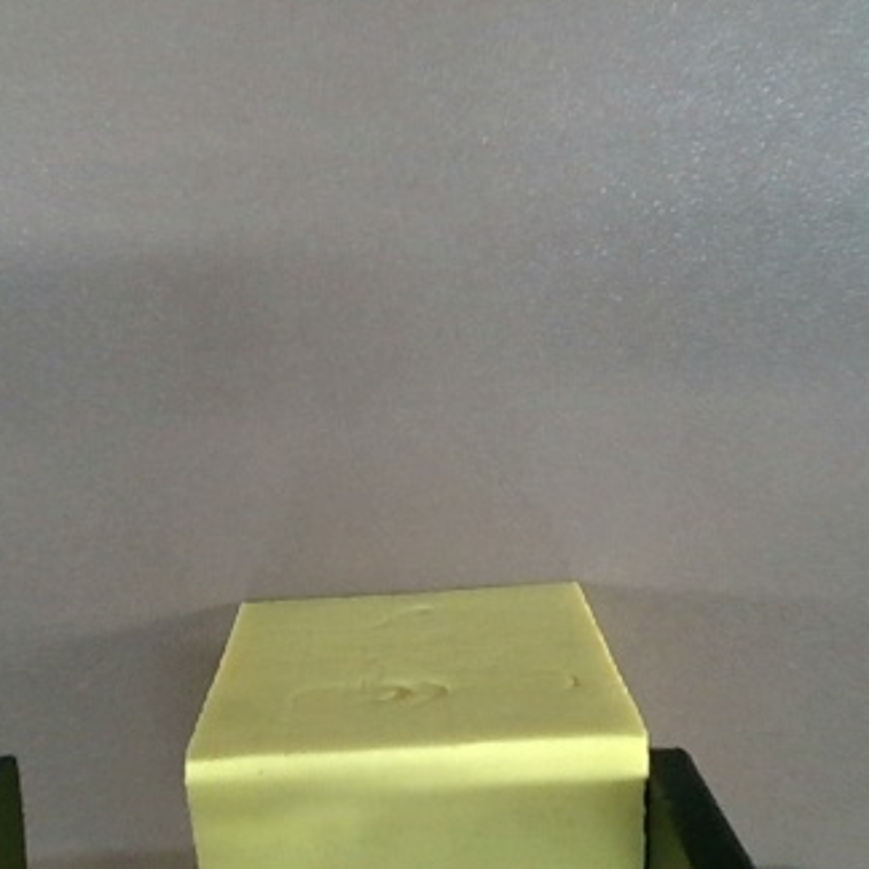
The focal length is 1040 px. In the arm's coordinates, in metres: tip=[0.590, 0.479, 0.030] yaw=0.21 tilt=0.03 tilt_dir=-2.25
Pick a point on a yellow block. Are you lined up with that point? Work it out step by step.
Yellow block: at (419, 765)
Where the gripper would land: (329, 770)
Offset right in the image ≈ 0.015 m
Offset up in the image ≈ 0.015 m
Image right, in the arm's axes = (cos(yaw), sin(yaw)) = (cos(0.21), sin(0.21)) = (0.978, 0.208)
Image up, in the arm's axes = (-sin(yaw), cos(yaw)) = (-0.208, 0.978)
Move = offset right * image right + offset up * image up = 0.015 * (0.978, 0.208) + 0.015 * (-0.208, 0.978) = (0.012, 0.018) m
Target = tip + move = (0.590, 0.479) + (0.012, 0.018) = (0.602, 0.497) m
Length of the move = sqrt(0.012^2 + 0.018^2) = 0.022 m
Lined up (within 0.02 m)? 0.022 >= 0.02, so no
